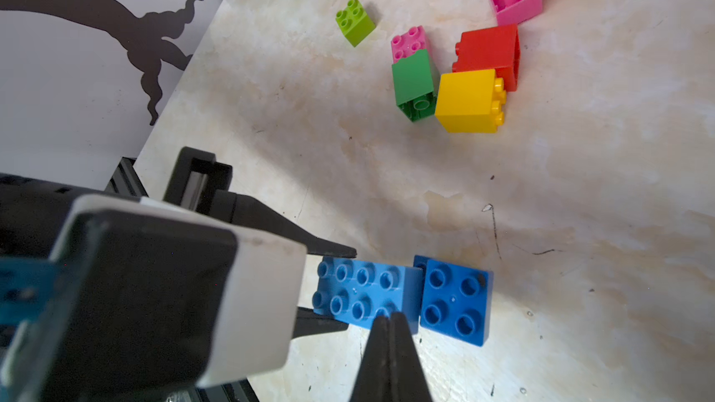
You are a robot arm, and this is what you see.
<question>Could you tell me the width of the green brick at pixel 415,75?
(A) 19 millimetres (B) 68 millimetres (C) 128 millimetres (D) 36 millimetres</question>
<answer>(D)</answer>
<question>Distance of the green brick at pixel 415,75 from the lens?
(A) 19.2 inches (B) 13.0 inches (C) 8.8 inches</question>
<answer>(C)</answer>
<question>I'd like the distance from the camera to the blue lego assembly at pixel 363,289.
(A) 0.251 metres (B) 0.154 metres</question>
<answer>(B)</answer>
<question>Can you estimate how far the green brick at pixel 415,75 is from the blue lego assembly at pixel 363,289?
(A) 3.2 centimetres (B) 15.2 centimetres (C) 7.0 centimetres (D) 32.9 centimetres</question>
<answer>(B)</answer>
